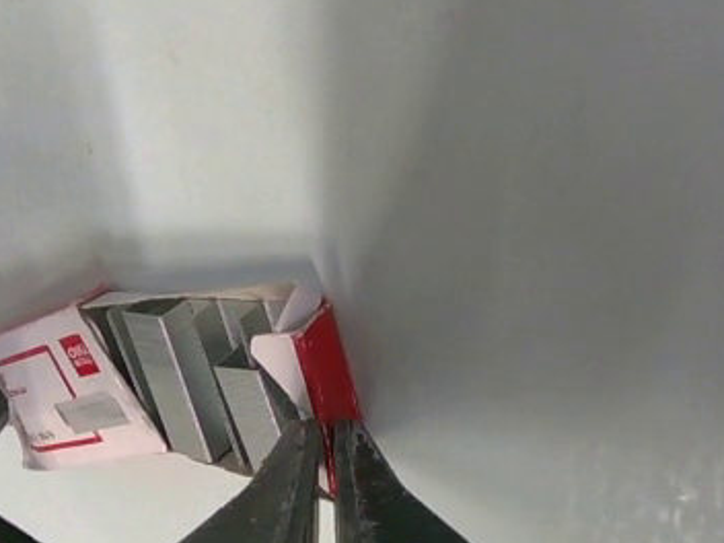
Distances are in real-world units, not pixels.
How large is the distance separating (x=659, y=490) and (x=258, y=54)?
92 mm

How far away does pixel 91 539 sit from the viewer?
0.850 ft

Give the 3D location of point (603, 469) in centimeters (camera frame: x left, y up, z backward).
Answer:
(-3.8, -3.1, -12.6)

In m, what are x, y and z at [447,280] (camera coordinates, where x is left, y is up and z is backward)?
(-0.013, -0.001, -0.128)

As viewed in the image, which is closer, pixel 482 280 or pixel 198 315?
pixel 482 280

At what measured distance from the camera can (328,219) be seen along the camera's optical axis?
0.136 meters

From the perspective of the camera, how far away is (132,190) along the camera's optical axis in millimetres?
163

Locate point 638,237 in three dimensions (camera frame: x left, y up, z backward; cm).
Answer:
(-3.6, 0.4, -10.7)

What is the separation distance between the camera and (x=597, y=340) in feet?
0.383

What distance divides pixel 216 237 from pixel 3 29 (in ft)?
0.204

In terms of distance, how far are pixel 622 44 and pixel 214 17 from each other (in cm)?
6.5

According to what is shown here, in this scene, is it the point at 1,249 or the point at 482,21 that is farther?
the point at 1,249

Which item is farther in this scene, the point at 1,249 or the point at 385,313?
the point at 1,249

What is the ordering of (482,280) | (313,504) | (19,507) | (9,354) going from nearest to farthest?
(313,504) < (482,280) < (9,354) < (19,507)

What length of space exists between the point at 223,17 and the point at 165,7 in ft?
0.041

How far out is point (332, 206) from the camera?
0.442 feet

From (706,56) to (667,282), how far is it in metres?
0.029

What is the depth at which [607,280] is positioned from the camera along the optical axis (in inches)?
4.41

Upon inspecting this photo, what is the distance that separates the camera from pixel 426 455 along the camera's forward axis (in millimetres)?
148

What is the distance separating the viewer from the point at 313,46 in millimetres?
123

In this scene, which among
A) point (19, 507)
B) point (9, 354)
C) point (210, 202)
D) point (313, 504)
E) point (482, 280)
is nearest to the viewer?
point (313, 504)

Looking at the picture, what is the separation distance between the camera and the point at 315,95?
127mm

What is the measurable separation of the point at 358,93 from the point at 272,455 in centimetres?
5.5
